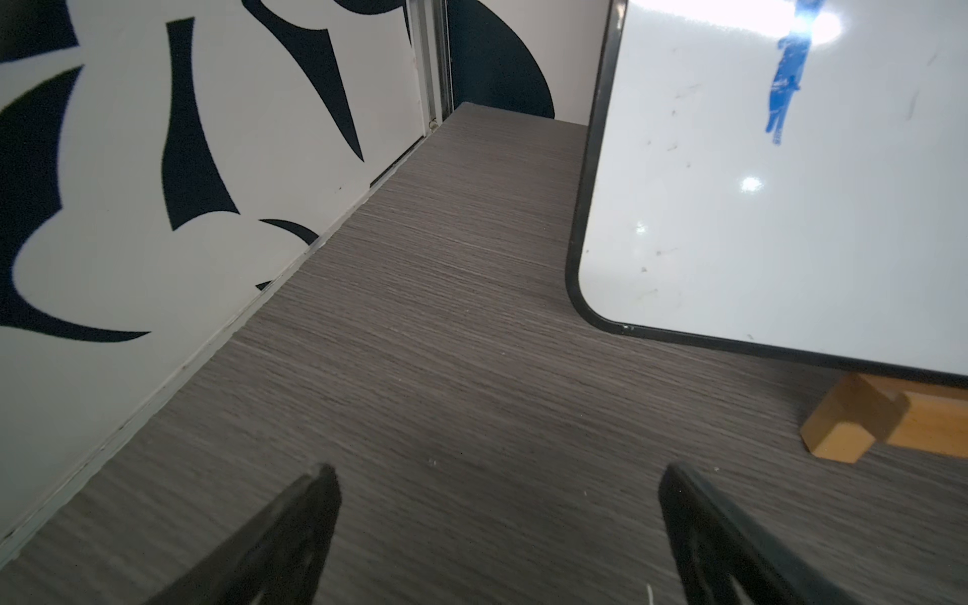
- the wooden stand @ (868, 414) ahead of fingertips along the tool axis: 3.9 centimetres.
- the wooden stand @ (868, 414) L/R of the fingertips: Right.
